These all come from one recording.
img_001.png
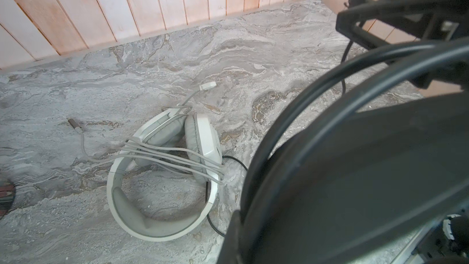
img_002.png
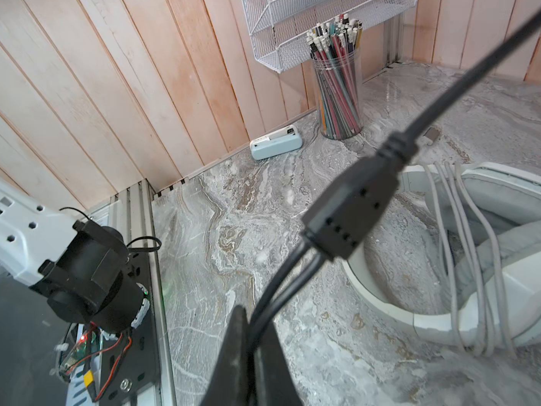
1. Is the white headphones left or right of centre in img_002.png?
Right.
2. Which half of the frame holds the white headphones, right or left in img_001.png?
Left.
